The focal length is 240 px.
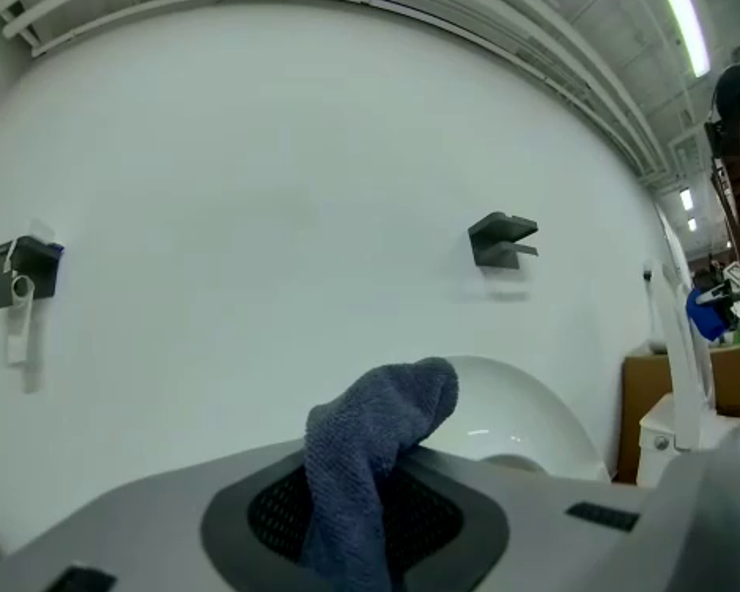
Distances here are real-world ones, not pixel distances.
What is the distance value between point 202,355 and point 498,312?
63.7cm

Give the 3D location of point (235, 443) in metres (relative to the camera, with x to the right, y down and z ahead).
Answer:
(-0.222, 0.242, 0.311)

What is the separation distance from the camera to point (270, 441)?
0.331m

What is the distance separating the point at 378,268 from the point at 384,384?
39.1 centimetres

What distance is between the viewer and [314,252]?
1.433 feet

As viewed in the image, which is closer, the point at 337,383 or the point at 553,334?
the point at 337,383

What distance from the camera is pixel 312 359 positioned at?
388mm

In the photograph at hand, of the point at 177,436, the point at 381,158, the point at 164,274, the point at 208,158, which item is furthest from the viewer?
the point at 381,158

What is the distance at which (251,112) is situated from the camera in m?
0.476

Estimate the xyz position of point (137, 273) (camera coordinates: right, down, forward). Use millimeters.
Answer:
(-418, -55, 321)

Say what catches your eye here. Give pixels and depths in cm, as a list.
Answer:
- bare white wall (285, 210): 44.1 cm

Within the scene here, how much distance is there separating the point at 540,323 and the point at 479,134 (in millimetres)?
662

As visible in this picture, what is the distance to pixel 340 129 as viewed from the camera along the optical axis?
1.771 feet

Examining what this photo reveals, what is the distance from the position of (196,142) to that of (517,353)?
0.912m

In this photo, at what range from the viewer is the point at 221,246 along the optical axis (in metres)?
0.384

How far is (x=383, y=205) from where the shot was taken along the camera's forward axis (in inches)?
20.28

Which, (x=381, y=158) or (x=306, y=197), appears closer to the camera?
(x=306, y=197)

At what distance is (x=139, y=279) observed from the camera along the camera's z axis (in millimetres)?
320
